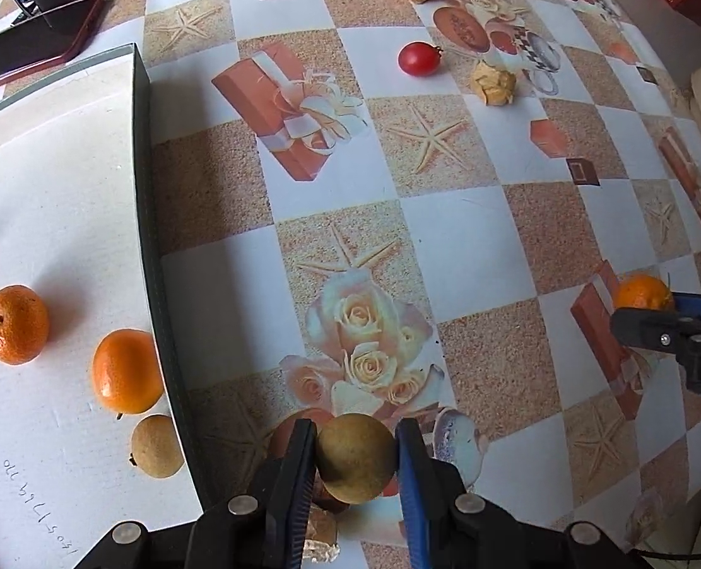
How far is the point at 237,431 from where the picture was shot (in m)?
0.161

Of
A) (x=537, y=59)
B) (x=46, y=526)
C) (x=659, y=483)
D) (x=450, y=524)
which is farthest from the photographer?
(x=537, y=59)

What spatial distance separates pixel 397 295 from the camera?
0.597 feet

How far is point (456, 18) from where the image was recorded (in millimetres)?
233

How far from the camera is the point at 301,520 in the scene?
0.079m

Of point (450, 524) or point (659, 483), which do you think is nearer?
point (450, 524)

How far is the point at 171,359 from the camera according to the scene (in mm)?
149

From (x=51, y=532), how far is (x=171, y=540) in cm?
15.6

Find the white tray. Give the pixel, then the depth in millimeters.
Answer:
[48,168], 167 millimeters

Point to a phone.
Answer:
(26,51)

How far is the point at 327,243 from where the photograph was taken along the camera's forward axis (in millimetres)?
182

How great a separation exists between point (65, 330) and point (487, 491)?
9.03 inches

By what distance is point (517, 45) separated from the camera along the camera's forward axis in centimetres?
23.6

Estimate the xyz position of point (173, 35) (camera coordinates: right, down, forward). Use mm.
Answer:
(-116, -171, 200)

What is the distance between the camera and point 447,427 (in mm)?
173

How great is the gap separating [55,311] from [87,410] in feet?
0.172

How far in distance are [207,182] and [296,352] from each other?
9.6cm

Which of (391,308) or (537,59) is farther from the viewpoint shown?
(537,59)

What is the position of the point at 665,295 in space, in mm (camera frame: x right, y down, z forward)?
(166, -1, 154)

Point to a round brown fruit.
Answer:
(355, 457)
